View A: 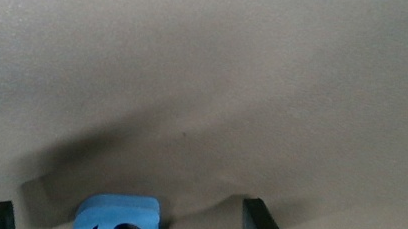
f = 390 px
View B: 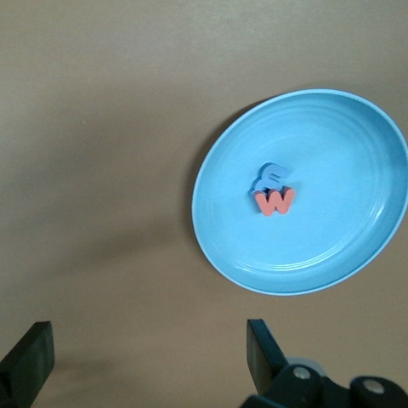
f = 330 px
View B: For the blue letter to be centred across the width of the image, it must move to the left.
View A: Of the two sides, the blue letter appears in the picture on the left.
